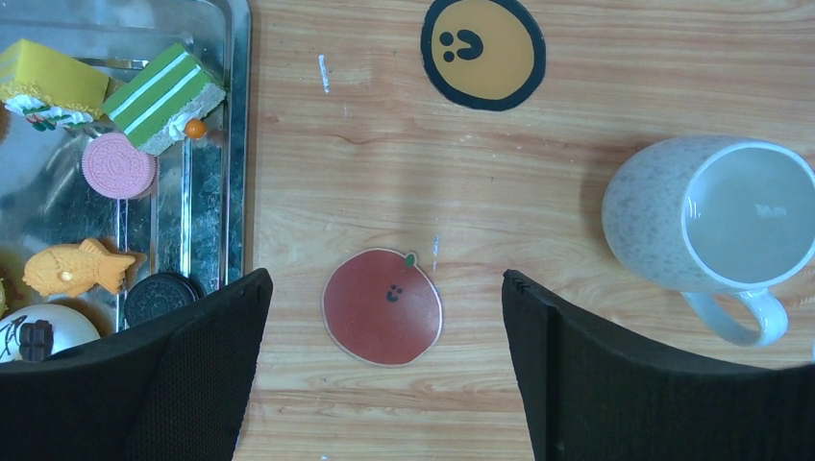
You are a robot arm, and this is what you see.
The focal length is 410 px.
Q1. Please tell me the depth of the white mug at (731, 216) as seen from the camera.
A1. 26.0 cm

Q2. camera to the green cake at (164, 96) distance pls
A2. 25.4 cm

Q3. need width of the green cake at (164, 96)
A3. 3.8 cm

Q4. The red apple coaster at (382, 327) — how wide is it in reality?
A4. 8.0 cm

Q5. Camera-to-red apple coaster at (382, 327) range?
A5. 29.6 cm

